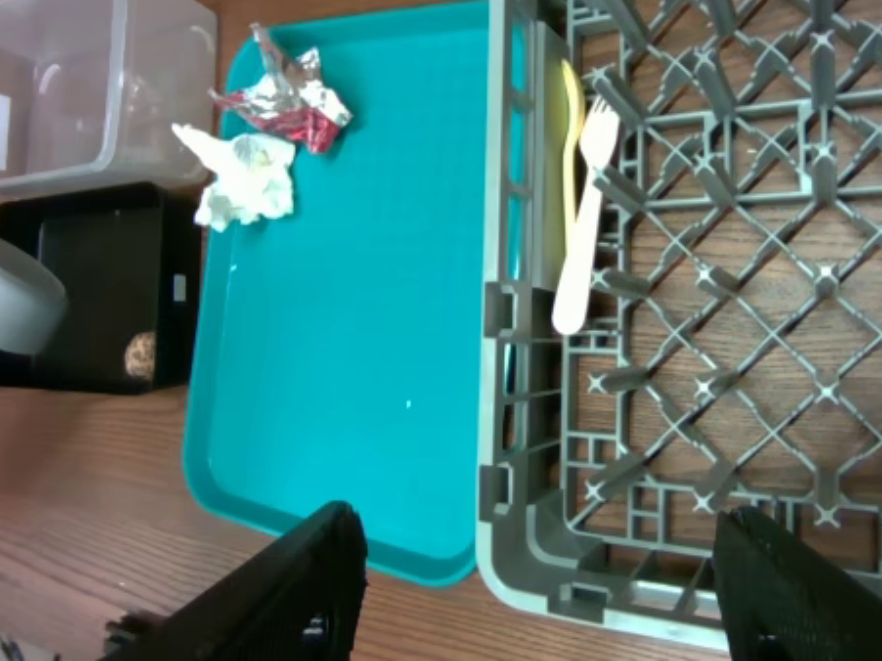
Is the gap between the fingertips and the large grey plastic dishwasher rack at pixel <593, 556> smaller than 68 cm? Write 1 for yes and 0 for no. 1
